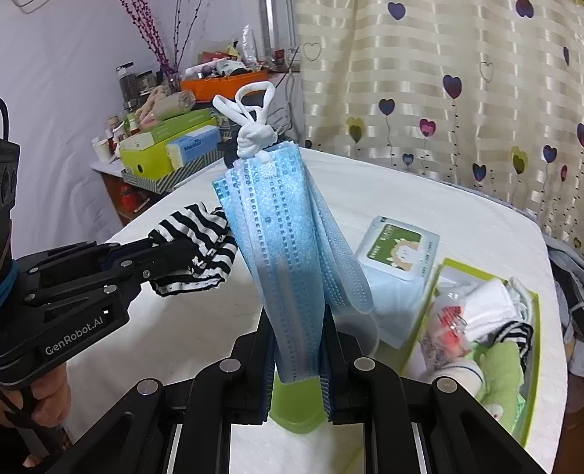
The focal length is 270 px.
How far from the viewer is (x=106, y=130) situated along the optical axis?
3.020ft

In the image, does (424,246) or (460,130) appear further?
(460,130)

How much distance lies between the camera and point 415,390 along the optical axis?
64 mm

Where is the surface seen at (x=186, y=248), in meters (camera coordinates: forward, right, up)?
(0.158, -0.065, -0.007)

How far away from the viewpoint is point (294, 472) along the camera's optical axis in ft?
0.54

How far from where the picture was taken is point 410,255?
0.27 metres

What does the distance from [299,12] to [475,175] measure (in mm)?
609

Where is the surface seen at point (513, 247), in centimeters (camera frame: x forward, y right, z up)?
(34.8, 38.1, -1.4)

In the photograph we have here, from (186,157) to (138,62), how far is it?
78.9cm

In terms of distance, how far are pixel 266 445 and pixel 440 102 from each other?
778 mm

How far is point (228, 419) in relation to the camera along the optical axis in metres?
0.06

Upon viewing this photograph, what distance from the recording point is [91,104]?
0.81 metres

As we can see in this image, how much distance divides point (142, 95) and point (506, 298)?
1.31 metres

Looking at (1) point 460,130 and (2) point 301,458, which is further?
(1) point 460,130

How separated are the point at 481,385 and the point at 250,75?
91.3 cm

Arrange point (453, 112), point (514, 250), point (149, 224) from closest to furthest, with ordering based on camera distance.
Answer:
point (514, 250)
point (149, 224)
point (453, 112)

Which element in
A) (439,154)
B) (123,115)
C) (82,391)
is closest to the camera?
(82,391)

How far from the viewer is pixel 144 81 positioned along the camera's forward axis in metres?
0.96

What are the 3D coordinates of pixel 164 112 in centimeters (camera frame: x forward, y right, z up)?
(67.8, -37.8, 37.1)

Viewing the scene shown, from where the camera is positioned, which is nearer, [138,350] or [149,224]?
[138,350]

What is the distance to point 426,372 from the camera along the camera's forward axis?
0.21 m

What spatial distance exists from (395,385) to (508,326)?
0.761 feet

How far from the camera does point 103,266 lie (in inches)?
5.45
